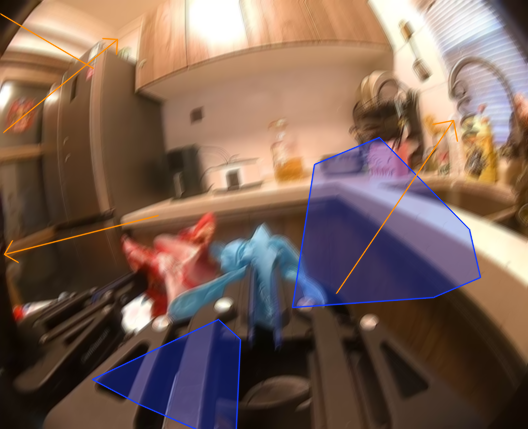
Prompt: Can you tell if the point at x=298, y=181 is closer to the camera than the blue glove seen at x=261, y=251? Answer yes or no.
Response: No.

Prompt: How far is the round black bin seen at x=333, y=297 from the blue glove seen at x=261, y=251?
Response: 0.179 m.

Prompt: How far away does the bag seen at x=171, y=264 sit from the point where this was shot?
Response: 0.135 m.

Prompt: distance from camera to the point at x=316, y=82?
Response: 1.089 m.

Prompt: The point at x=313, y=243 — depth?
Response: 0.770 m.

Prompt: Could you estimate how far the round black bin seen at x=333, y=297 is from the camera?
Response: 0.242 m.

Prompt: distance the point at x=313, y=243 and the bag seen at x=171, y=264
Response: 0.690 m.

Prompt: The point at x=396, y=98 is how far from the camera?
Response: 0.672 m.

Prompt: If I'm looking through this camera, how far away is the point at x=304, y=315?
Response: 0.071 m.

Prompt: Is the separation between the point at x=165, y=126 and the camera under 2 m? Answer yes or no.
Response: Yes.

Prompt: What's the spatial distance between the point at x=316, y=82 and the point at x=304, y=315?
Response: 1.404 m.

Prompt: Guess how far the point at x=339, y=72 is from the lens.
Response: 1.046 m.

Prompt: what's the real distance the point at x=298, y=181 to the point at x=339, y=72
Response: 0.855 m.

